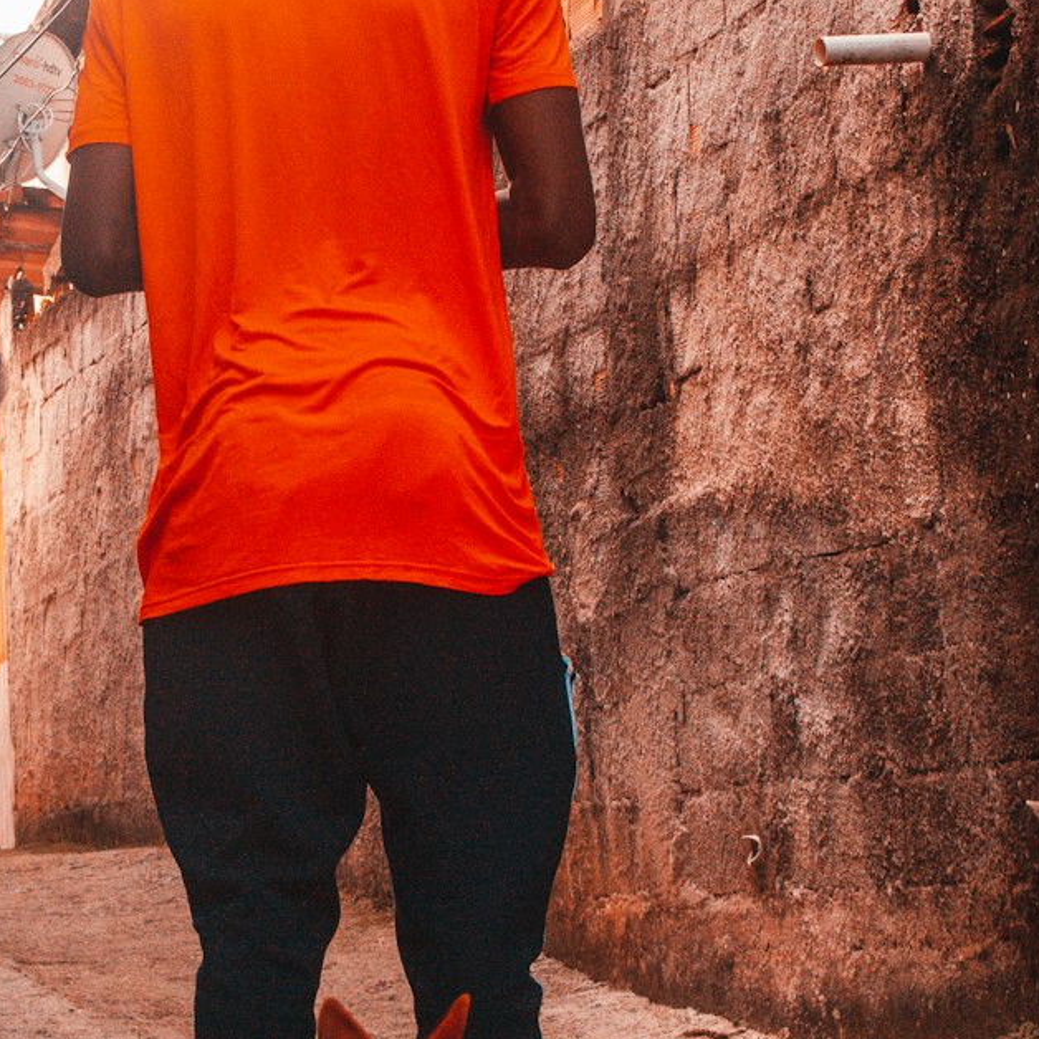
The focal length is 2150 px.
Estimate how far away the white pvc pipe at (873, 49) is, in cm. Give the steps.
Edge pixels: (813, 51), (932, 46)
Real span ≈ 23.9 cm
Span in pixels = √((932 - 813)² + (51 - 46)²) = 119 px
Distance = focal length · real span / span in pixels = 2150 · 23.9 / 119 = 431.8 cm
